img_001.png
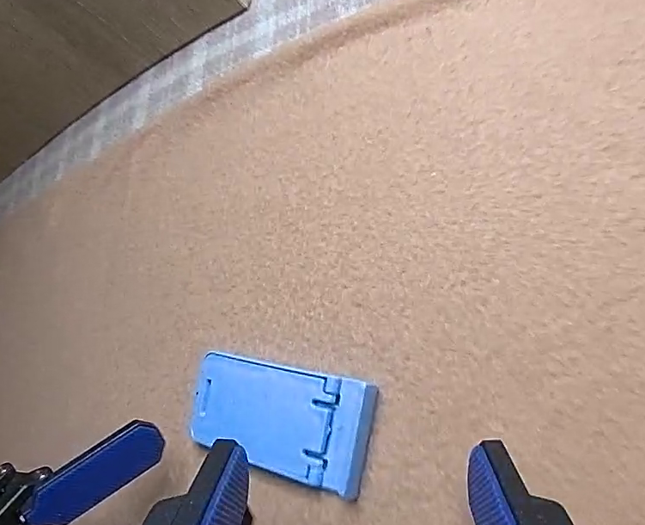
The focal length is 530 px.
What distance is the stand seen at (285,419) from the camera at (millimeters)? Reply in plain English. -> Looks like 169 mm.
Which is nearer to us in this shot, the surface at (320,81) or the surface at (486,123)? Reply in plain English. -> Going with the surface at (486,123).
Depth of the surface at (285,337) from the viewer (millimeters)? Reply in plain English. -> It's 184 mm away.
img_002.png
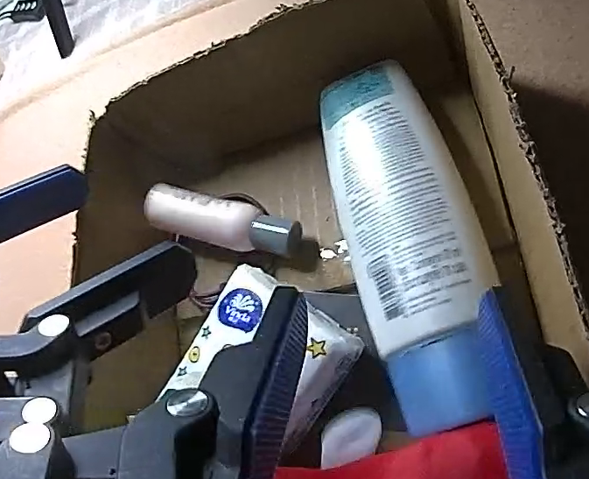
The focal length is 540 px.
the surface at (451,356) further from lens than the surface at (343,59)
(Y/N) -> N
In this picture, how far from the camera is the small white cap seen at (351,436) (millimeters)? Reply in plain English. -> 187 mm from the camera.
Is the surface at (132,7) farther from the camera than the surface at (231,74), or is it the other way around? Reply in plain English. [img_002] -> The surface at (132,7) sits farther back.
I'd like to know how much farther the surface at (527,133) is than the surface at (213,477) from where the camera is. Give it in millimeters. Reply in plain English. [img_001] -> The surface at (527,133) sits 55 mm further back.
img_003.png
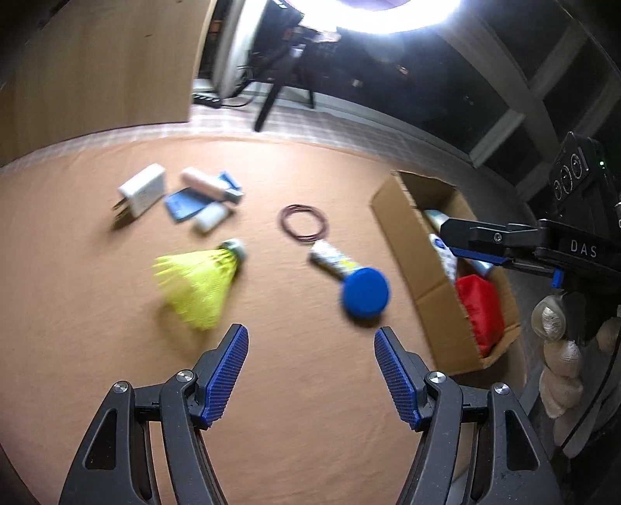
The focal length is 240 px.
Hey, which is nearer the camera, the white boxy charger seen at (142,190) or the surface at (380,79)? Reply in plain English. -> Going with the white boxy charger seen at (142,190).
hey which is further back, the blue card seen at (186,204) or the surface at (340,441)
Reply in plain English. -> The blue card seen at (186,204) lies farther out.
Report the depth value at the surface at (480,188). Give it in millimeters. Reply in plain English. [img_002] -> Roughly 195 mm.
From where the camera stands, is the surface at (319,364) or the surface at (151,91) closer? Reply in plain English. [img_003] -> the surface at (319,364)
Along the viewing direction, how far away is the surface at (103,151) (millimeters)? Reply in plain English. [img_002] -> That's 229 mm.
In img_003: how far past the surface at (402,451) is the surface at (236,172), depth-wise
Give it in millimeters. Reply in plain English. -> It's 107 mm deeper.
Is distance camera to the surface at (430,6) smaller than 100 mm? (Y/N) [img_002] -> N
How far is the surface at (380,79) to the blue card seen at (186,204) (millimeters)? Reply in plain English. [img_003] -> 552 mm or so.
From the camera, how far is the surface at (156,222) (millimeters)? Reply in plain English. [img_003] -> 201 mm, roughly.
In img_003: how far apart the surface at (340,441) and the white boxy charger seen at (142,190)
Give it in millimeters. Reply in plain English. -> My estimate is 291 mm.
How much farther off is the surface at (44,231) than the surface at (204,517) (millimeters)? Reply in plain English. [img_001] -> My estimate is 248 mm.
